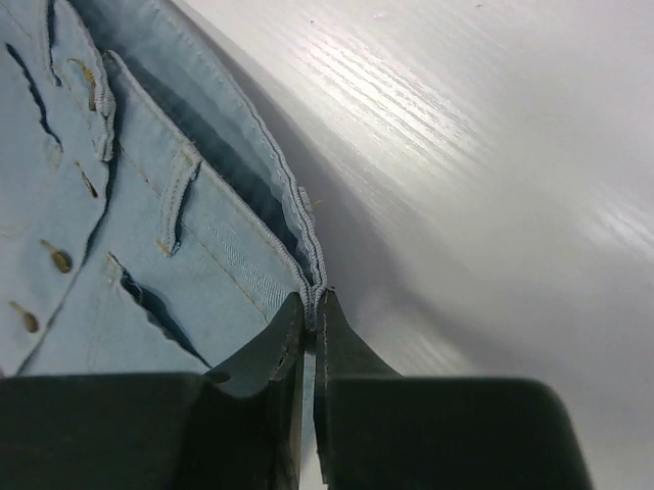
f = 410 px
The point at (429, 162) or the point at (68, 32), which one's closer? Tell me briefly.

The point at (429, 162) is closest.

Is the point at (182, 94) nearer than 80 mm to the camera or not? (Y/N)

N

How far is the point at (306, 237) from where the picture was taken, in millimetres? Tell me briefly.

That's 170 mm.

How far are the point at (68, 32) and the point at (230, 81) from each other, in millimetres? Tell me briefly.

That's roughly 112 mm.

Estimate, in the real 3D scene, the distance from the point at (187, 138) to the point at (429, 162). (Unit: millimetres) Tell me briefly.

Approximately 116 mm.

